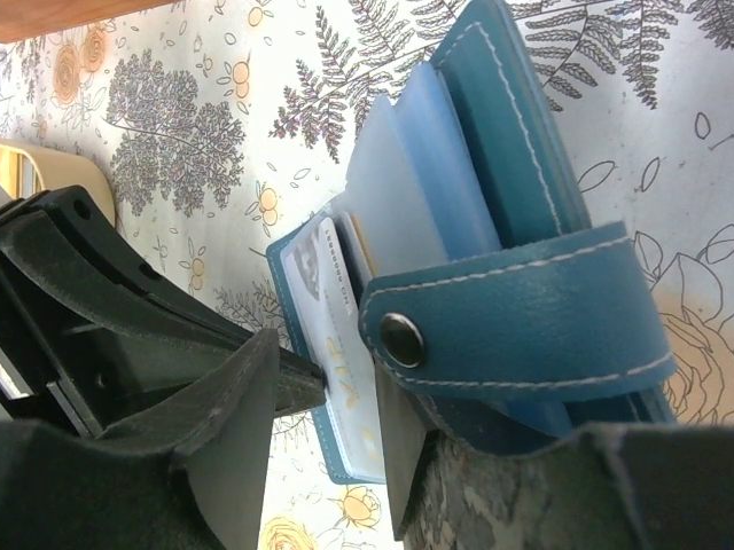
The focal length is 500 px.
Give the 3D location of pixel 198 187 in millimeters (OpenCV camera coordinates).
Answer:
(-84, -44, 243)

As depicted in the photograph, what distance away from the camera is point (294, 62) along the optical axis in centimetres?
20.2

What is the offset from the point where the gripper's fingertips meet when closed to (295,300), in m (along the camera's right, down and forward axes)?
(-0.016, -0.010, 0.045)

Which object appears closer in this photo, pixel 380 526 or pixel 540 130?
pixel 540 130

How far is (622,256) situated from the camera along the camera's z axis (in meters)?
0.07

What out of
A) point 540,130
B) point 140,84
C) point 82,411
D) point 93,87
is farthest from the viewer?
point 93,87

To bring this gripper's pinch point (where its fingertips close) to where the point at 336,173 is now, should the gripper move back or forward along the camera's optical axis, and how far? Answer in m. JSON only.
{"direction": "forward", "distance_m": 0.044}

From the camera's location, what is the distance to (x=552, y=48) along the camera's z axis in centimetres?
14.6

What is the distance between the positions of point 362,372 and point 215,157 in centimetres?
13.5

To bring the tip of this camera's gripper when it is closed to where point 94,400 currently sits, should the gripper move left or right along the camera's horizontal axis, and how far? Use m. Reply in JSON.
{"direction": "left", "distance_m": 0.082}

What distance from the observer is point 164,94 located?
25.3 centimetres

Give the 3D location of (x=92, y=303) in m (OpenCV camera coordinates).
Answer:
(-0.089, 0.009, 0.153)

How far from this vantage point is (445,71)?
9.5 centimetres

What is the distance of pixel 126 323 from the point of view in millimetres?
157

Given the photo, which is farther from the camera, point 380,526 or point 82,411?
point 380,526

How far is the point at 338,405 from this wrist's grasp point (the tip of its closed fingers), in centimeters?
4.5

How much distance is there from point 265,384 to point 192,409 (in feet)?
0.11

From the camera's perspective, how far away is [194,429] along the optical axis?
0.07 metres

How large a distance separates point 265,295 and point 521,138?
0.518 ft

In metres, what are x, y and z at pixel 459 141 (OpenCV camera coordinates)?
(0.017, -0.025, 0.094)

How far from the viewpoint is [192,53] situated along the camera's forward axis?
0.24 metres

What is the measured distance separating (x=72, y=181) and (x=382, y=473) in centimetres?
22.9

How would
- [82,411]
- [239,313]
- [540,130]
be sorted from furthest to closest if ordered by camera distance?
1. [239,313]
2. [82,411]
3. [540,130]

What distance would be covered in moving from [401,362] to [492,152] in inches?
1.61

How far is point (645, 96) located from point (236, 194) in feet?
0.53

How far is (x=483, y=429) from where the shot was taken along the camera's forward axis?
0.08m
